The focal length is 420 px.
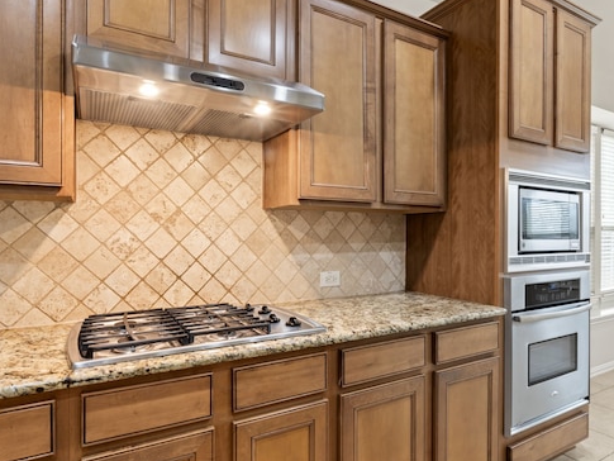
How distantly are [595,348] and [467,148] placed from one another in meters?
2.88

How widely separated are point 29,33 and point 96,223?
744 millimetres

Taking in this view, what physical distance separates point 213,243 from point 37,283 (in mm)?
741

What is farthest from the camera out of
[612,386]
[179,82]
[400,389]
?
[612,386]

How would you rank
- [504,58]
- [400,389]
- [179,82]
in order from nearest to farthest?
1. [179,82]
2. [400,389]
3. [504,58]

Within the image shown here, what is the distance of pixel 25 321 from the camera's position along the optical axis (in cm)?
167

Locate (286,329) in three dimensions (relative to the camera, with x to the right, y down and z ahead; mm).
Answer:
(-76, 377, 1568)

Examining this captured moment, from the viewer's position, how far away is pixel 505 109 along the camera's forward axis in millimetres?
2142

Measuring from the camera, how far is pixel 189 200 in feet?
6.53

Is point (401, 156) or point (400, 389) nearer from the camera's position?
point (400, 389)

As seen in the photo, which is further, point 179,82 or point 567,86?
point 567,86

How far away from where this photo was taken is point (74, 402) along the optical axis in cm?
116

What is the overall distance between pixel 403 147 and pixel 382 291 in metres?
0.91

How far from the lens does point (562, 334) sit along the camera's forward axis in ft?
7.73

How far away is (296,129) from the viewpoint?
6.26ft

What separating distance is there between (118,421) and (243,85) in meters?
1.16

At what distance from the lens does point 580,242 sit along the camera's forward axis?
2479 mm

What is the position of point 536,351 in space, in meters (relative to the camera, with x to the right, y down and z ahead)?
(1.25, 0.66, 2.25)

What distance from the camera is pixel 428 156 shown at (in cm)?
229

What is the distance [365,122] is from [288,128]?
1.34 feet

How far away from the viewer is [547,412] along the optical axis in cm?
230

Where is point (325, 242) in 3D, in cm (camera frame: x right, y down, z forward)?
(11, 7, 240)
